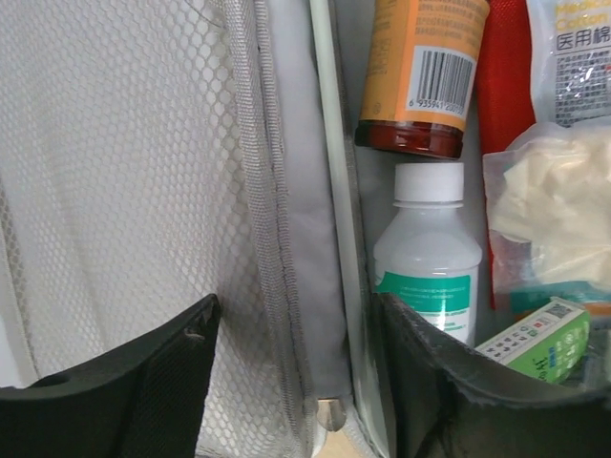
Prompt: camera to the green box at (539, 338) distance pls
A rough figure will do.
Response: 16 cm.

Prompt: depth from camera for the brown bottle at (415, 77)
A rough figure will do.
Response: 15 cm.

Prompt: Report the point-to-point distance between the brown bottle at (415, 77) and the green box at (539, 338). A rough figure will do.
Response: 11 cm.

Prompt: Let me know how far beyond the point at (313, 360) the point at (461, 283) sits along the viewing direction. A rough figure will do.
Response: 3 cm.

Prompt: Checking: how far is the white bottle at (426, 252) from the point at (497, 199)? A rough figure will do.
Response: 3 cm.

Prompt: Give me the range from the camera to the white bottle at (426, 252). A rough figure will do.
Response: 16 cm.

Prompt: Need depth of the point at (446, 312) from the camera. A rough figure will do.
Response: 16 cm.

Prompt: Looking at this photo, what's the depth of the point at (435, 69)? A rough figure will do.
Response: 15 cm.

